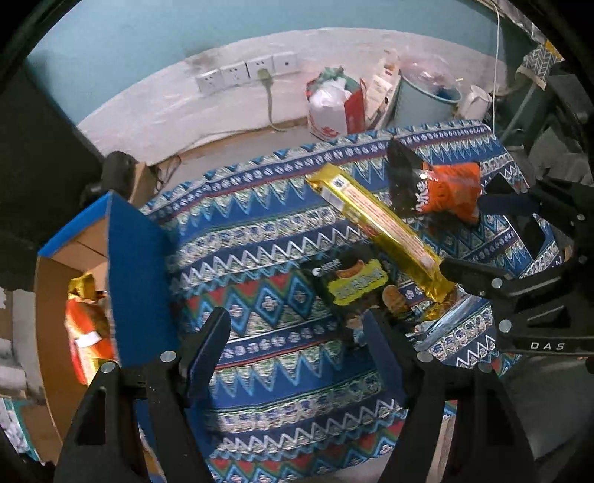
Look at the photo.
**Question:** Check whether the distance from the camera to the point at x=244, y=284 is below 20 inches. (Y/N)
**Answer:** Y

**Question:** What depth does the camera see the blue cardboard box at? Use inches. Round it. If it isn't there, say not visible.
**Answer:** 8 inches

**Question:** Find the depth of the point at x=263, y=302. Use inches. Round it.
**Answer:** 9 inches

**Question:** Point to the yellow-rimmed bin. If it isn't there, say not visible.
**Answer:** not visible

